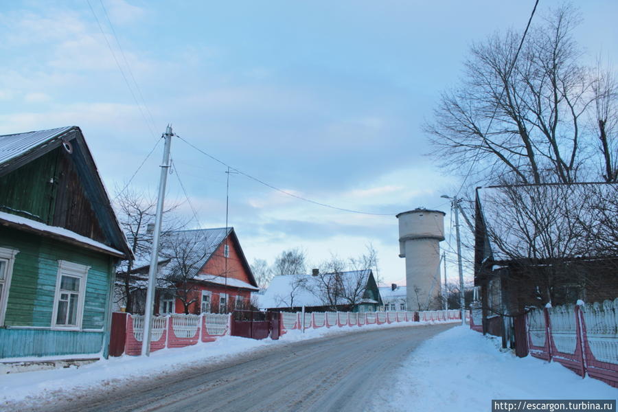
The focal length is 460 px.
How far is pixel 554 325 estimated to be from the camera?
11.0 meters

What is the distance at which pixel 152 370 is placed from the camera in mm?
12398

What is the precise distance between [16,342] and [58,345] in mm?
1433

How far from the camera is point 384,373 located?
12055 mm

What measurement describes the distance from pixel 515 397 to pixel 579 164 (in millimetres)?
10812

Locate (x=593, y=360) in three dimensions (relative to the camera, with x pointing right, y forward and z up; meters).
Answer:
(5.30, 8.59, -2.87)

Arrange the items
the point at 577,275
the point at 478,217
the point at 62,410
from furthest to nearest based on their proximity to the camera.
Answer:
the point at 478,217
the point at 577,275
the point at 62,410

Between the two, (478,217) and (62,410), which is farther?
(478,217)

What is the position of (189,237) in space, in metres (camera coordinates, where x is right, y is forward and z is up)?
(-8.74, 33.81, -2.34)

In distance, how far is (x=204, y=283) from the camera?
29938mm

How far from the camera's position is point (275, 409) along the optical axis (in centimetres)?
779

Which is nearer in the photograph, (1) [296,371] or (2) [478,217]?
(1) [296,371]

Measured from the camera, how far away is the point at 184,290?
25844 mm

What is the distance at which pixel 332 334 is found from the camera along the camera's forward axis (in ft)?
96.3

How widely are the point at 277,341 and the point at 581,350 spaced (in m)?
16.4

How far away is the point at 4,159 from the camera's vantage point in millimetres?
10617

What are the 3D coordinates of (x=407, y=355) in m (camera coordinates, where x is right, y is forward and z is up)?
(3.56, 16.66, -5.40)

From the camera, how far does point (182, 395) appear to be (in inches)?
357

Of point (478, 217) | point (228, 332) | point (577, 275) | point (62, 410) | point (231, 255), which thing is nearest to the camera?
point (62, 410)

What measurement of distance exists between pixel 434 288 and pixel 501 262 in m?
48.4

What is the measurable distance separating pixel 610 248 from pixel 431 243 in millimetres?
50503

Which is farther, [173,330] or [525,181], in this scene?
[173,330]

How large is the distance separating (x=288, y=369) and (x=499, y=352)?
26.1 feet
